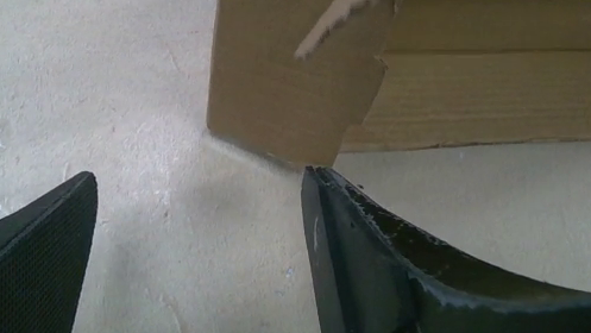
| the cardboard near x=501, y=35 left or right of hand | right |
